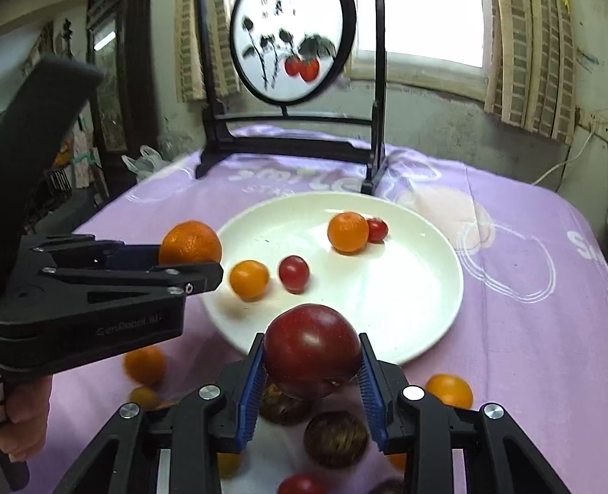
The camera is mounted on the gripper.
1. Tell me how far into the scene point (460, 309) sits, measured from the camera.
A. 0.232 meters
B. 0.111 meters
A
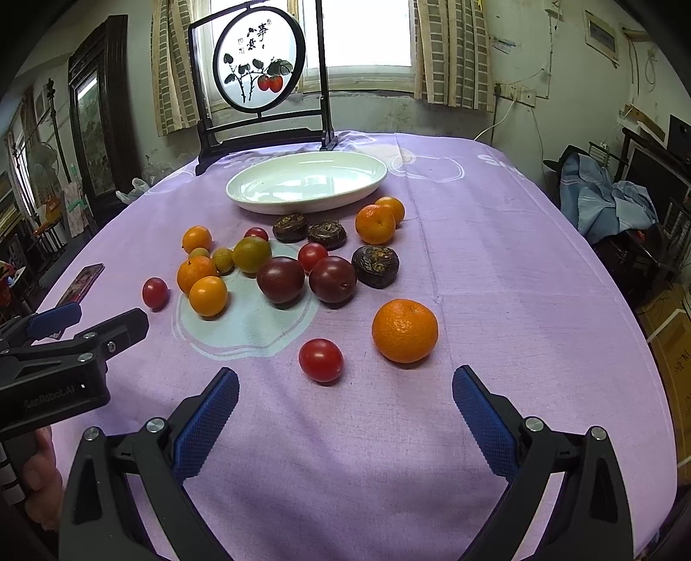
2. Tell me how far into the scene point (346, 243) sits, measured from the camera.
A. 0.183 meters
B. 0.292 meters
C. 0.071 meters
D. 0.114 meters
B
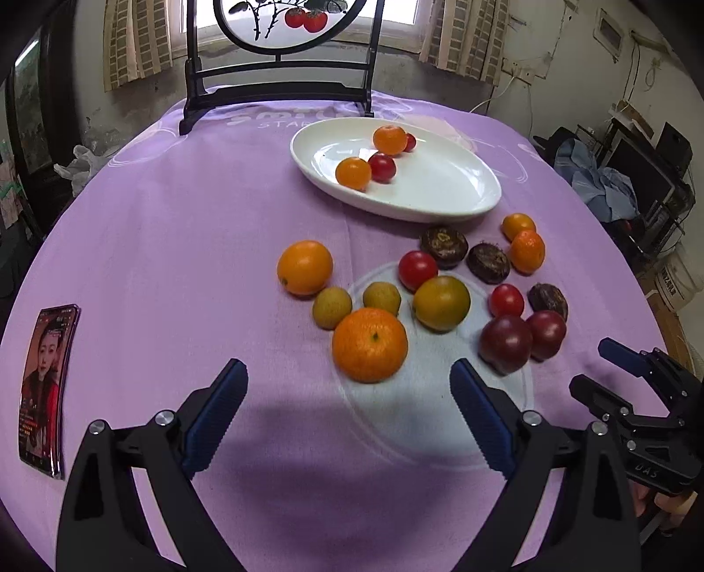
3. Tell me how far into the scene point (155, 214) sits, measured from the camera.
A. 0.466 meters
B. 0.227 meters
B
